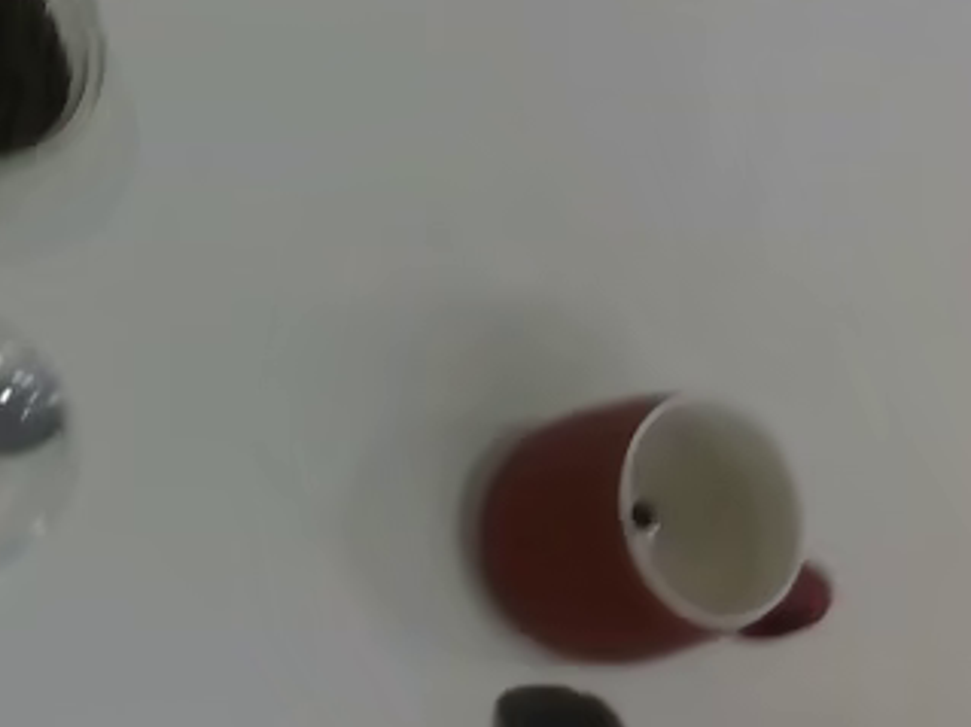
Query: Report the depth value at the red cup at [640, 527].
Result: 66.4 cm.
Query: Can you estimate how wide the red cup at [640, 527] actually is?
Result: 11.2 cm.
